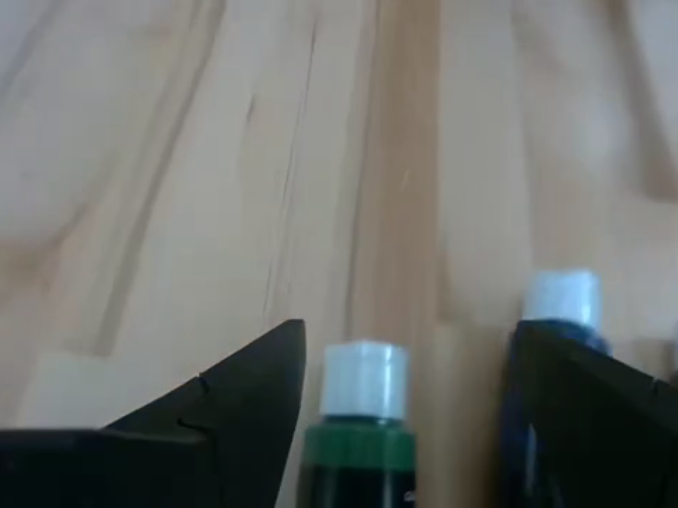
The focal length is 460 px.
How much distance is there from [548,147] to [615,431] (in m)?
0.189

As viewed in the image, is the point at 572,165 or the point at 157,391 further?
the point at 572,165

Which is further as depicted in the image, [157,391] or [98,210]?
[98,210]

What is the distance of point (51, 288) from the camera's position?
165 millimetres

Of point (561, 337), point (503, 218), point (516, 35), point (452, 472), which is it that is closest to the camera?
point (561, 337)

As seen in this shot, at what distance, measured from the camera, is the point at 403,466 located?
0.407 ft

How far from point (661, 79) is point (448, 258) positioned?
0.661 ft

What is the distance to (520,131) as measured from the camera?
0.228m

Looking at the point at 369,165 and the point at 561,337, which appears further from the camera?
the point at 369,165

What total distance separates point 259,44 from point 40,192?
0.119 metres

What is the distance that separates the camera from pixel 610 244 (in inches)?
8.01

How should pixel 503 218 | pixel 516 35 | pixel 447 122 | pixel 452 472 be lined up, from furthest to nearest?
pixel 516 35
pixel 447 122
pixel 503 218
pixel 452 472

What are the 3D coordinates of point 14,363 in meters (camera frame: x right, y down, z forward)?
(-0.103, 0.035, 0.154)

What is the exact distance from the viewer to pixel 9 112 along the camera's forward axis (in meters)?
0.195

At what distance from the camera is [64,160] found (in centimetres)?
18.8

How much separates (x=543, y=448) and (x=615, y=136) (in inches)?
8.22

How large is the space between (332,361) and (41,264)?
11.0 centimetres

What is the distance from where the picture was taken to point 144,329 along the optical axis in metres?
0.163

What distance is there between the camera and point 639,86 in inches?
10.12

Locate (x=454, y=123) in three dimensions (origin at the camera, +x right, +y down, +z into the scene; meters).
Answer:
(0.058, -0.065, 0.224)

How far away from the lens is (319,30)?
241mm

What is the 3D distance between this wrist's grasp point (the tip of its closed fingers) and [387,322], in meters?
0.066

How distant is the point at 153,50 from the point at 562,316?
21.1cm

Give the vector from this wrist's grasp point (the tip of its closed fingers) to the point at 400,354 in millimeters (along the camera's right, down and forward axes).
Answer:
(0, 11, 33)

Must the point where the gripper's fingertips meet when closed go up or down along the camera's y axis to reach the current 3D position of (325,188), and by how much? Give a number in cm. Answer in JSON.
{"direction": "up", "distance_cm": 4.8}

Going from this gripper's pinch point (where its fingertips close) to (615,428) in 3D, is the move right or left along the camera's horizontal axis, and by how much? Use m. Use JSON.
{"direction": "right", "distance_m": 0.023}

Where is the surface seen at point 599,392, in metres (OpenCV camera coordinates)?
(0.043, 0.023, 0.071)
